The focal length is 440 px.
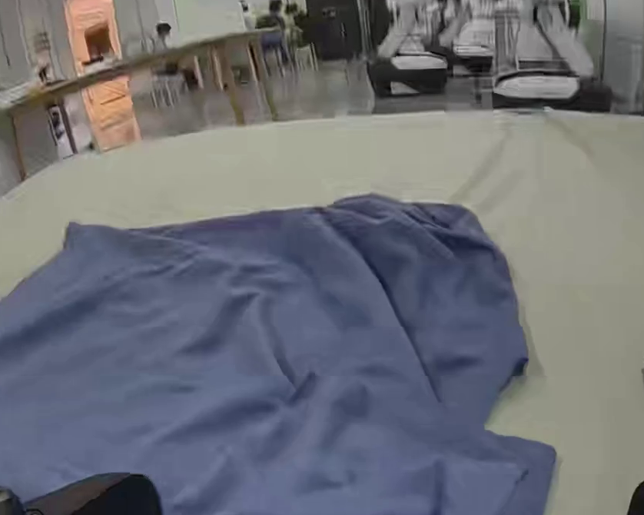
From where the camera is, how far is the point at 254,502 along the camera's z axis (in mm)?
211

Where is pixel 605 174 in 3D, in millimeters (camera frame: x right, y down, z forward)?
(425, -134, 561)

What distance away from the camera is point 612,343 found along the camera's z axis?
0.913 ft

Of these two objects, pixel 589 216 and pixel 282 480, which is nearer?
pixel 282 480

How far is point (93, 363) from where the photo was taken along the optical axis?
1.190ft

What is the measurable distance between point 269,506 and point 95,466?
147mm

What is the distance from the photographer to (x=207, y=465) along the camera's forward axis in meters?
0.247

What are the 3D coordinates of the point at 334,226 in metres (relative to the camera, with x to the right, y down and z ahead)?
(0.013, -0.032, 0.446)

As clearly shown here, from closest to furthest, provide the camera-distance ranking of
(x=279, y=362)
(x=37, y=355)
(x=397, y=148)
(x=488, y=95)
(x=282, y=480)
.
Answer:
1. (x=282, y=480)
2. (x=279, y=362)
3. (x=37, y=355)
4. (x=397, y=148)
5. (x=488, y=95)

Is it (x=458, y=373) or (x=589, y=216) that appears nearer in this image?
(x=458, y=373)

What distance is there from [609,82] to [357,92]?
247.4 cm

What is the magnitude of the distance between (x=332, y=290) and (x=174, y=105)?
6.516 m

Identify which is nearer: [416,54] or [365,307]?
[365,307]

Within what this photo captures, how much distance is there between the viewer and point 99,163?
1189mm

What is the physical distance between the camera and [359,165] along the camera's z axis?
0.726 m

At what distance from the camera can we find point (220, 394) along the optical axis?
0.981ft

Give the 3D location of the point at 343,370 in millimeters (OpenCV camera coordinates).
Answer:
(14, 79, 299)

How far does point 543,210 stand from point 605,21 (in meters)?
3.778

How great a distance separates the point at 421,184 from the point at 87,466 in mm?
527

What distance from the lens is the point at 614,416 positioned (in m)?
0.225

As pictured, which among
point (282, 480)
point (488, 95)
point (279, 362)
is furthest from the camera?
point (488, 95)

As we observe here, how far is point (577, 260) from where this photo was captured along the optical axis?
1.252 ft

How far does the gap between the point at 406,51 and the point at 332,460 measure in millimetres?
4023
